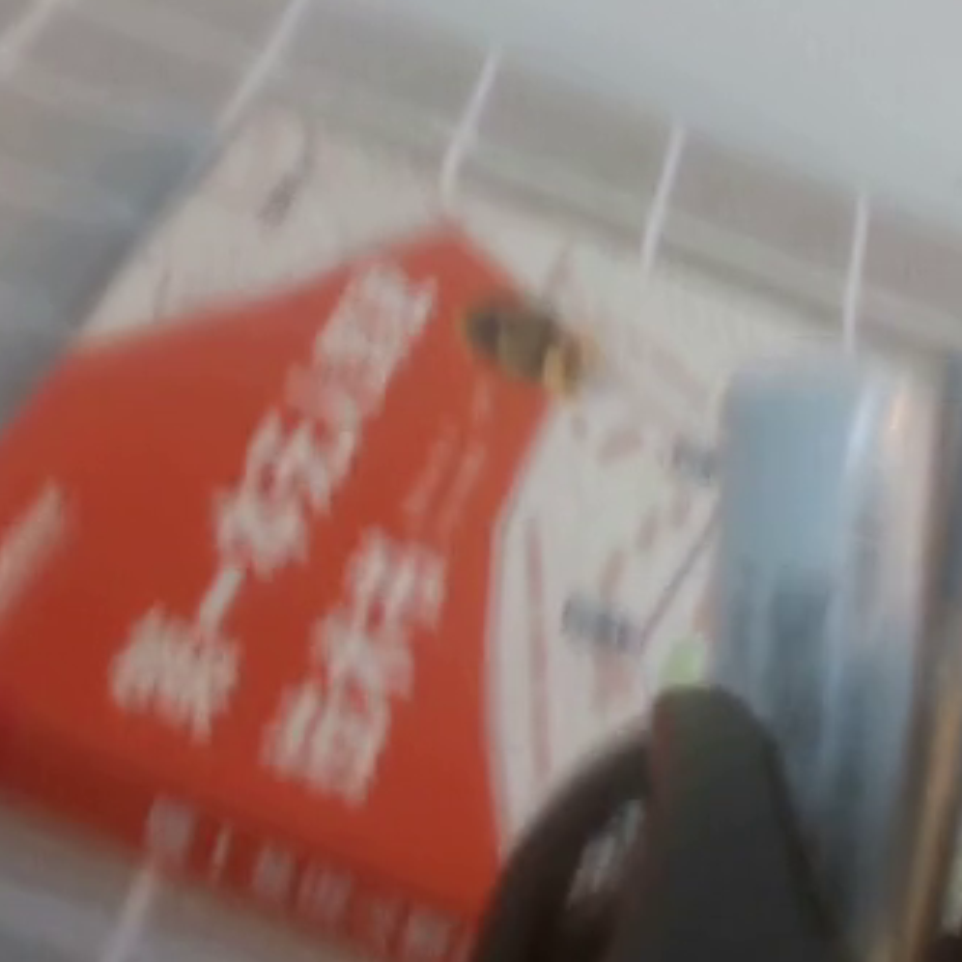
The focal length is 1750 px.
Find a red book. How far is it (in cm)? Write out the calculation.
Pixel: (331, 549)
Endpoints: (29, 403), (670, 674)
Apparent span = sqrt((670 - 29)**2 + (674 - 403)**2) = 696 px
Real span ~ 10.7 cm
Distance from the camera = focal length * real span / apparent span = 1750 * 10.7 / 696 = 26.9 cm
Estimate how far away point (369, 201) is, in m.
0.34
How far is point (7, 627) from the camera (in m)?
0.23
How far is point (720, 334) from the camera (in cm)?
34.7
